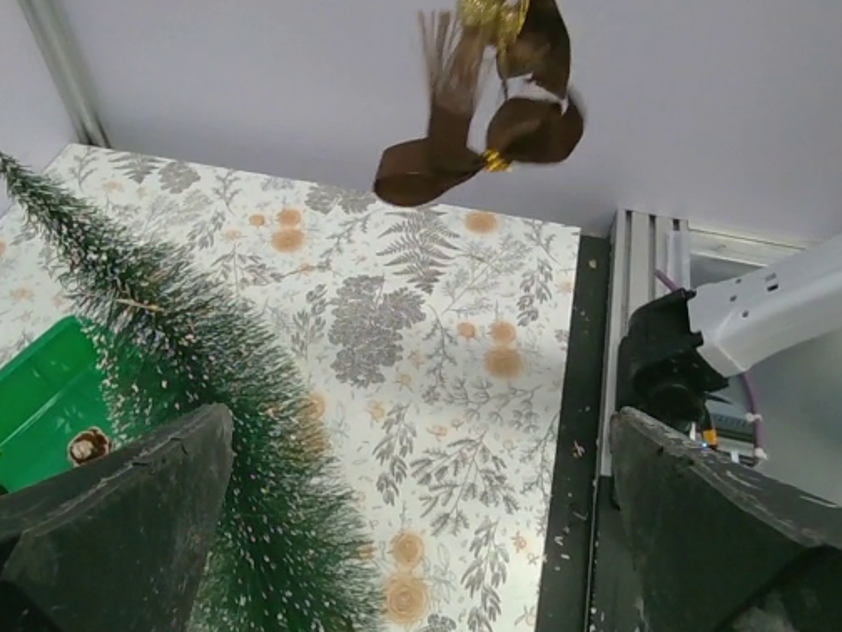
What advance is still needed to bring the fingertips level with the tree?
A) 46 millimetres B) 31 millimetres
B
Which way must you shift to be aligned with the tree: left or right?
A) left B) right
A
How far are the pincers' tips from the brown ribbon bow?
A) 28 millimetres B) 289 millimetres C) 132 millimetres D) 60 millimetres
C
